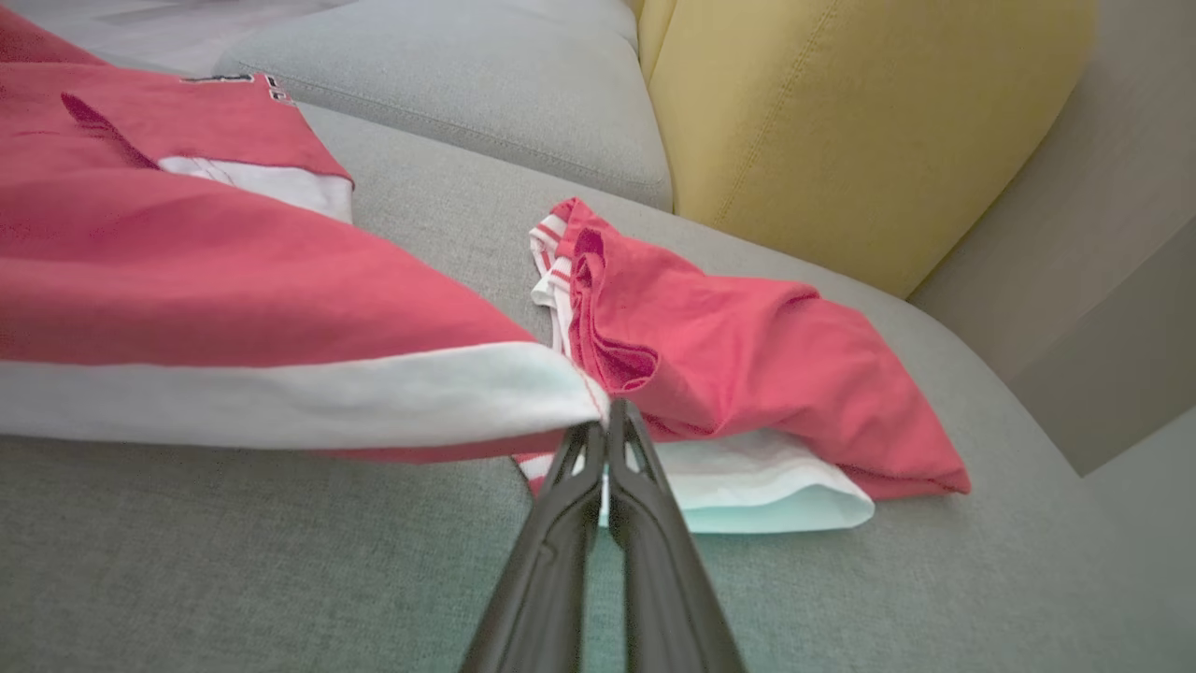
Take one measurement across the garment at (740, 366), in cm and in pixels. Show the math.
Physical size ≈ 21.5 cm
Edges: (533, 289), (950, 444)
Apparent size = sqrt((950 - 533)^2 + (444 - 289)^2) = 445 px
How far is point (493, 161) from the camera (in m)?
0.354
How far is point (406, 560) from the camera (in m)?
0.136
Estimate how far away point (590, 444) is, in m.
0.088
